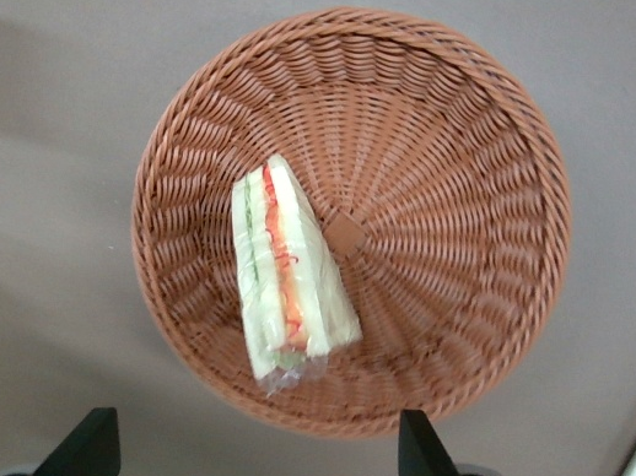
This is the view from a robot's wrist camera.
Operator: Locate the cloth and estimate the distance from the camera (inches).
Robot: Not in this picture.
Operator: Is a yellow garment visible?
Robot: No.
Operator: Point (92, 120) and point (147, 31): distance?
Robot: 3.2 in.
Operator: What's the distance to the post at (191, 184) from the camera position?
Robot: Not in frame.
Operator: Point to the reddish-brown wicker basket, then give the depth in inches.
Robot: (461, 135), 13.7 in
